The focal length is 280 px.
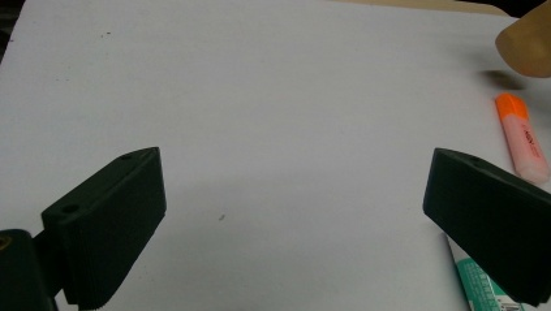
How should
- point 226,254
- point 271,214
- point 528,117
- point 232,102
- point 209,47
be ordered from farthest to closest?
point 528,117 → point 209,47 → point 232,102 → point 271,214 → point 226,254

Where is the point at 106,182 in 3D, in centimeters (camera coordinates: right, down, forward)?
(-4.2, 0.7, 7.0)

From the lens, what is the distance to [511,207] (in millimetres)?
70

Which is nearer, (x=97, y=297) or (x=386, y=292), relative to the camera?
(x=97, y=297)

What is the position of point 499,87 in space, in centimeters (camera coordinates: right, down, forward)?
(27.8, -8.4, 34.7)

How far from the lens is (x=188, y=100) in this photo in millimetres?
213

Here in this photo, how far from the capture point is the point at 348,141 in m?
0.230

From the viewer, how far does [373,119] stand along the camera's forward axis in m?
0.254

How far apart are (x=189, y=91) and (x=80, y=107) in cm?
7.3

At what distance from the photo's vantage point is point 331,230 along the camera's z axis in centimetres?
18.0

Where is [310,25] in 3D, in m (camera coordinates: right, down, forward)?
(0.041, -0.150, 0.324)

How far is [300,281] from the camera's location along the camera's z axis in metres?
0.157

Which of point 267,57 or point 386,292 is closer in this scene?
point 386,292

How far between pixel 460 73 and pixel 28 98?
0.426 meters

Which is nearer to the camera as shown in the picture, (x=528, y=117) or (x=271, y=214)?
(x=271, y=214)

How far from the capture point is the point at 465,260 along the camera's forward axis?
0.175 meters

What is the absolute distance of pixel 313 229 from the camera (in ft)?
0.582

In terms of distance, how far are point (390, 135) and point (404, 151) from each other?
0.059ft

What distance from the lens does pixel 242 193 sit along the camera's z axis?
0.180 metres

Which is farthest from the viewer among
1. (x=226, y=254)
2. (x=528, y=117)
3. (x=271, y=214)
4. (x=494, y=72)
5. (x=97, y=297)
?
(x=494, y=72)

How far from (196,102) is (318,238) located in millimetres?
133

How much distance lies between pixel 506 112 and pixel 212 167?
0.315 meters

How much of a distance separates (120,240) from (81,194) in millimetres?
14
